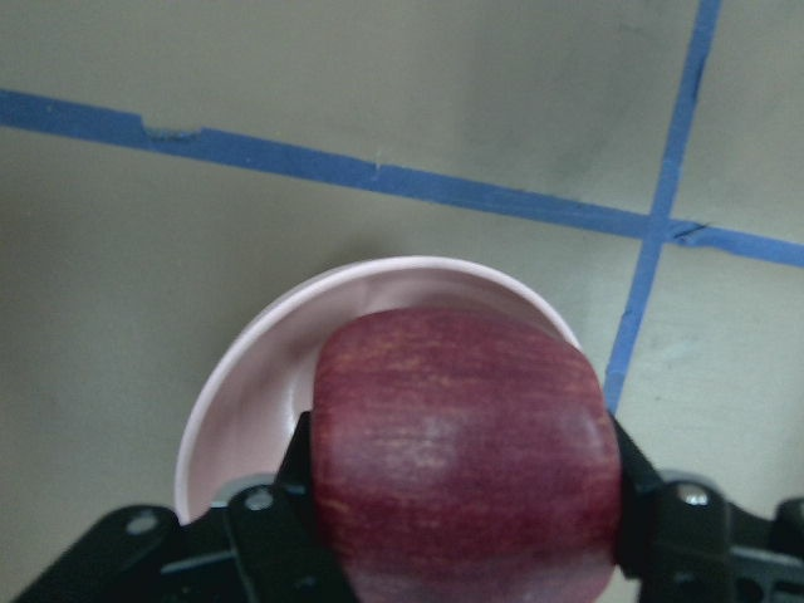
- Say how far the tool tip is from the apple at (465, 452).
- 41 millimeters
